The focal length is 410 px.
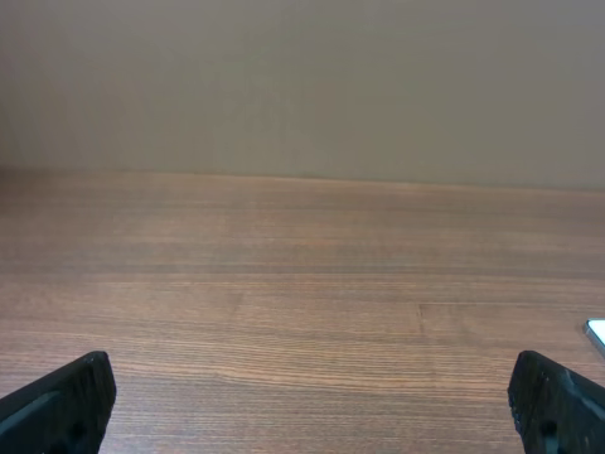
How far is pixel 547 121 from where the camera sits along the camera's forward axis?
56.5cm

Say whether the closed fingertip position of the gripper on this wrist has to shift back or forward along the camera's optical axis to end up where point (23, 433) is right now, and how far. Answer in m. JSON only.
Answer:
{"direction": "back", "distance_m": 0.028}

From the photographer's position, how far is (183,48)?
551 mm

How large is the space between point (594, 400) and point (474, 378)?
261 millimetres

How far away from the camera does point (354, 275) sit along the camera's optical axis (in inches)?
16.32

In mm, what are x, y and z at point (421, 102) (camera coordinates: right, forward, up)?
(167, 564, 173)

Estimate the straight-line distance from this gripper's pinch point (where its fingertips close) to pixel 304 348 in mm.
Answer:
242

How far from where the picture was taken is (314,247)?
0.459m

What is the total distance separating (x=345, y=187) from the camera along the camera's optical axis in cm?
59.9

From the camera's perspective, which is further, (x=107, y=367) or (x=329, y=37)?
(x=329, y=37)

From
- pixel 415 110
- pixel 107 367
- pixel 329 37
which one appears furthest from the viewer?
pixel 415 110

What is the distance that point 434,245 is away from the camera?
1.531 feet

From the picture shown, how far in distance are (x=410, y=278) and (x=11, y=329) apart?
0.359 metres

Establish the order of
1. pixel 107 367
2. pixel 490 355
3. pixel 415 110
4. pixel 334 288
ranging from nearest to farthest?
pixel 107 367 < pixel 490 355 < pixel 334 288 < pixel 415 110

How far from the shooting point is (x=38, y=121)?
0.617 meters

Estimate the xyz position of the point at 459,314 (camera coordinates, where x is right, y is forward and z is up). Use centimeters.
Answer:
(14.2, 36.4, -7.9)

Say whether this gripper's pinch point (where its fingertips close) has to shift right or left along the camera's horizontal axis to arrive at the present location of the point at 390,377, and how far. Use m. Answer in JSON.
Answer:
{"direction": "right", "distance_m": 0.064}

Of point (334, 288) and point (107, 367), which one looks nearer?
point (107, 367)

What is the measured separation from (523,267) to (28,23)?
689 millimetres

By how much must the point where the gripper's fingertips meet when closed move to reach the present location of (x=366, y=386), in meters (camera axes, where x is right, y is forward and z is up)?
(0.045, 0.202, -0.083)

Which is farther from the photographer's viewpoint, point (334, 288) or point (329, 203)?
point (329, 203)

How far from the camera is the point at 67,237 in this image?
47.3 cm

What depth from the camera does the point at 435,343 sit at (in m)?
0.333

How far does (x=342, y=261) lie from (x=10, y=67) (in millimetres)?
540

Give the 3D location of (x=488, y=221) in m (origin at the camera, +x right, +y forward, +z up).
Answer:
(0.239, 0.516, 0.007)

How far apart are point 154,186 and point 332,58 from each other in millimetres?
307

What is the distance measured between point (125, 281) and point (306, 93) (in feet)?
1.122
